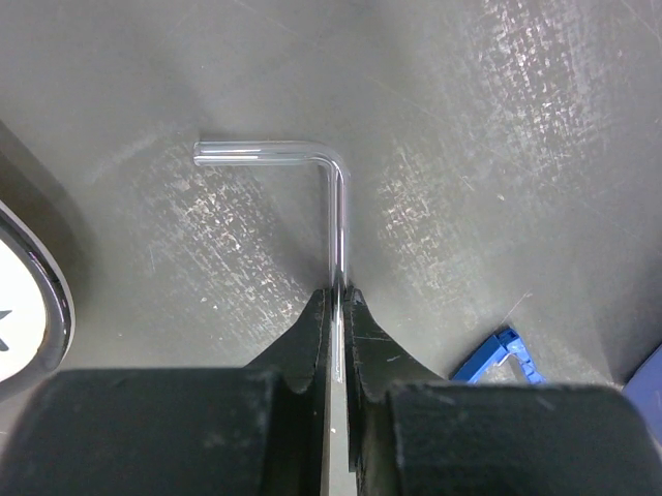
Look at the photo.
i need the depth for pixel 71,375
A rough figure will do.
3 cm.
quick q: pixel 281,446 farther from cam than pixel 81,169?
Nope.
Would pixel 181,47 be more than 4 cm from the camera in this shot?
Yep.
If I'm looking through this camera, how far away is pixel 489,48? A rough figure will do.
11 cm.
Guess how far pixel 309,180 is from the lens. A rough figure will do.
13 cm.
